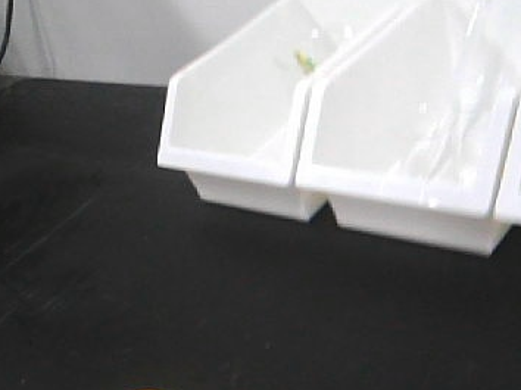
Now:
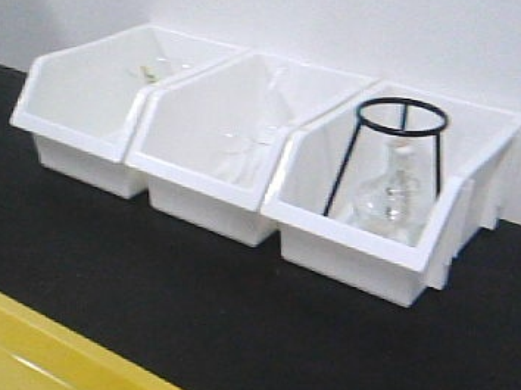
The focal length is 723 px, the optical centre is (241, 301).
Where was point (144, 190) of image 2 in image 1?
[326, 206]
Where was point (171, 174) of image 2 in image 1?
[359, 185]
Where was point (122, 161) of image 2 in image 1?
[293, 181]
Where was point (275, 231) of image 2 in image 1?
[518, 228]
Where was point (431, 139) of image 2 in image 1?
out of view
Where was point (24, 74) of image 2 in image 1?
[164, 92]
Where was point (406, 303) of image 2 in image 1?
out of view
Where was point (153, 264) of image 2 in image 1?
[359, 310]
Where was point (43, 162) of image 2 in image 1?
[202, 197]
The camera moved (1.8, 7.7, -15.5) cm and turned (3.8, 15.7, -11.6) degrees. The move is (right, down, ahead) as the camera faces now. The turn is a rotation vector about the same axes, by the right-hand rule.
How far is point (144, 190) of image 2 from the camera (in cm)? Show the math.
In image 1: (326, 206)
Lens distortion: small
Corrected for the turn = (326, 206) rotated by (-3.8, -15.7, 11.6) degrees = (141, 253)
Disparity in y = 253 − 190 = 63 px
Pixels from centre = 253 − 301 = -48 px
Depth = (focal length × move down − pixels from centre × move ahead) / disparity = (723 × 7.7 − (-48) × (-15.5)) / 63 = (5567.1 − 744) / 63 = 4823.1 / 63 = 76.6 cm
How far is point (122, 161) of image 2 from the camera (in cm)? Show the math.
In image 1: (293, 181)
Lens distortion: small
Corrected for the turn = (293, 181) rotated by (-3.8, -15.7, 11.6) degrees = (113, 221)
Disparity in y = 221 − 161 = 60 px
Pixels from centre = 221 − 301 = -80 px
Depth = (focal length × move down − pixels from centre × move ahead) / disparity = (723 × 7.7 − (-80) × (-15.5)) / 60 = (5567.1 − 1240) / 60 = 4327.1 / 60 = 72.1 cm
